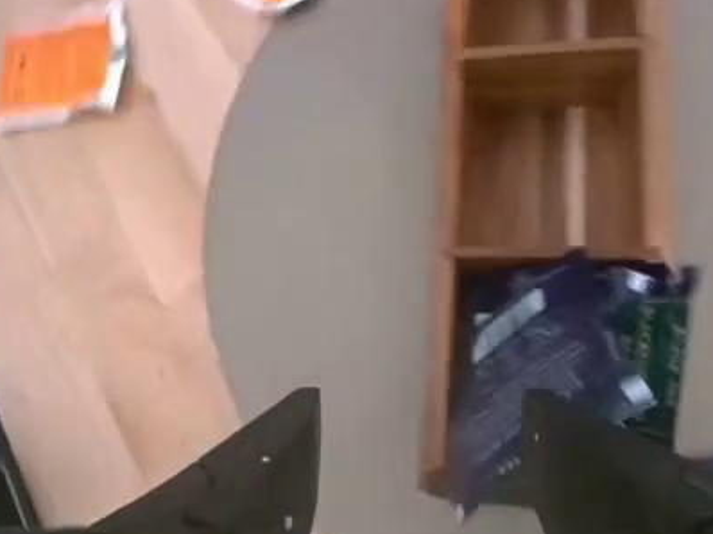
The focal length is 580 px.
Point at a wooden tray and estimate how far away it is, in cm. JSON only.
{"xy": [554, 149], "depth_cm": 24.6}
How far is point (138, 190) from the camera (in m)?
0.295
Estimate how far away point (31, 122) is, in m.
0.316
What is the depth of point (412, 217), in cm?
26.0
